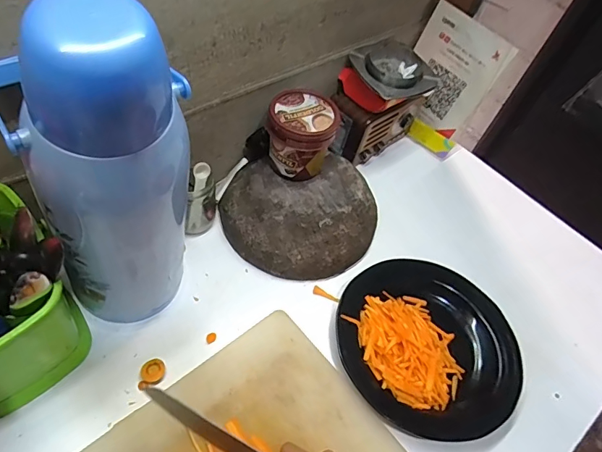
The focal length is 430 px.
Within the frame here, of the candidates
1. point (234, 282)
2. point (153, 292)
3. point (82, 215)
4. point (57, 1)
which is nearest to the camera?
point (57, 1)

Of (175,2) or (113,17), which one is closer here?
(113,17)

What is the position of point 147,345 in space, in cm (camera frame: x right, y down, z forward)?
(-18.7, 14.6, 51.2)

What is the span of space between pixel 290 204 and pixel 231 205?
85 millimetres

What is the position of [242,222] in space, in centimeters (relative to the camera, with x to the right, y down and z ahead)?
(-8.2, -0.5, 59.2)

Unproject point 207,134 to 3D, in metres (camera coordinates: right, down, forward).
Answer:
(-0.129, -0.125, 0.578)

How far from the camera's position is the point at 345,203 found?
2.034 feet

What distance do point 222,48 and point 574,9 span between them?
1.491 m

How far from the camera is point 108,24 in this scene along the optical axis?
0.240 metres

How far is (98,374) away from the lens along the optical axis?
483 millimetres

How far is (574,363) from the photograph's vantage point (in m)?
0.612

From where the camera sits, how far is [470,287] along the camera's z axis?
61.3cm

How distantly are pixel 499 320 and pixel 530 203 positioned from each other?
0.284 meters

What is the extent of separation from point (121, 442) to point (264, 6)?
50.6cm

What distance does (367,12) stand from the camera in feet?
2.127

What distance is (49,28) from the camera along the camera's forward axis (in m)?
0.226

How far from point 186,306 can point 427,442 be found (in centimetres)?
32.7

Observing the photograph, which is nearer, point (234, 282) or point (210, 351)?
point (210, 351)

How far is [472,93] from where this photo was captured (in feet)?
2.522

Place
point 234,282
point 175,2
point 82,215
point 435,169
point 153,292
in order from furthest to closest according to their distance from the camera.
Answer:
point 435,169
point 234,282
point 153,292
point 175,2
point 82,215

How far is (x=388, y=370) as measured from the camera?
1.692ft

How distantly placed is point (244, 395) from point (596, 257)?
613 millimetres

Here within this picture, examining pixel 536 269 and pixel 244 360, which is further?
pixel 536 269
